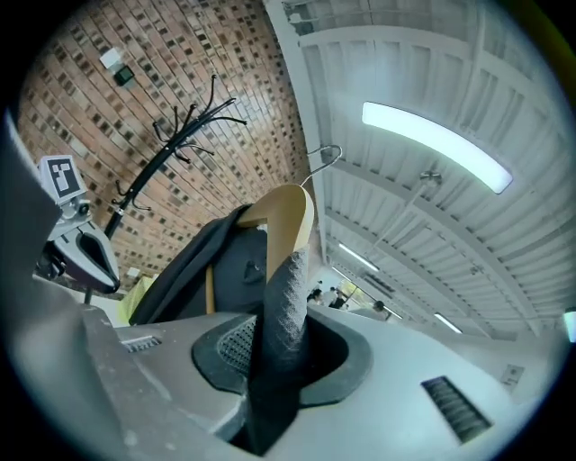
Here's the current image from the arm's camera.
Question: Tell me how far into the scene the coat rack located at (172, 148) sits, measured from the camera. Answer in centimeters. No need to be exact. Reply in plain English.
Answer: The camera sees the coat rack located at (172, 148) at a depth of 54 cm.

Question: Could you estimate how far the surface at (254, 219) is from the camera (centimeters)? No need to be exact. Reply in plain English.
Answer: Measured from the camera, the surface at (254, 219) is 14 cm away.

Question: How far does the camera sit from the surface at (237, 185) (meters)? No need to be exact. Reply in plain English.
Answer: The camera is separated from the surface at (237, 185) by 1.40 m.

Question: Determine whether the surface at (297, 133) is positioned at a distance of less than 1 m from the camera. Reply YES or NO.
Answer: NO.

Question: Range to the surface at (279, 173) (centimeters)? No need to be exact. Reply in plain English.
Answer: The surface at (279, 173) lies at roughly 180 cm from the camera.

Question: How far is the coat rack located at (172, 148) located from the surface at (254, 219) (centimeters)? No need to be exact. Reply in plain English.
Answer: The distance of the coat rack located at (172, 148) from the surface at (254, 219) is about 83 cm.

